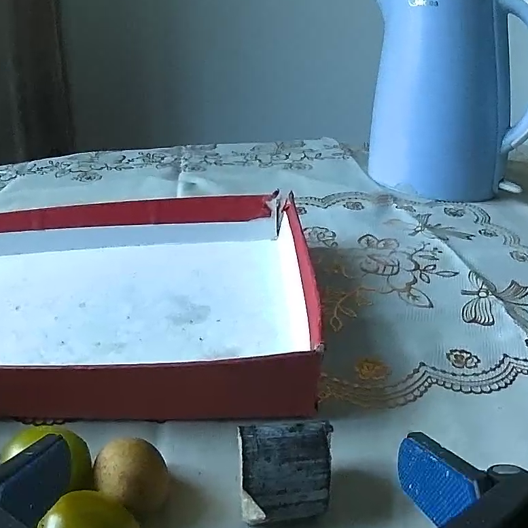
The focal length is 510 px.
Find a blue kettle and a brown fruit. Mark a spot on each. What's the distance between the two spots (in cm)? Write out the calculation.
Blue kettle: at (451, 90), depth ≈ 42.6 cm
Brown fruit: at (132, 473), depth ≈ 16.7 cm
Gap across the image ≈ 36.8 cm
Depth gap = 42.6 - 16.7 = 25.9 cm
Distance = √(gap across the image² + depth gap²) = √(36.8² + 25.9²) = 45.0 cm
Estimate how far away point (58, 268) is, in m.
0.34
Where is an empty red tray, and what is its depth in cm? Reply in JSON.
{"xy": [50, 392], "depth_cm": 20.5}
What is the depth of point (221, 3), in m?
1.06
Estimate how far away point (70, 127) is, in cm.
130.7
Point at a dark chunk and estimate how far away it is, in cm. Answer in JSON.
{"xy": [286, 470], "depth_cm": 16.0}
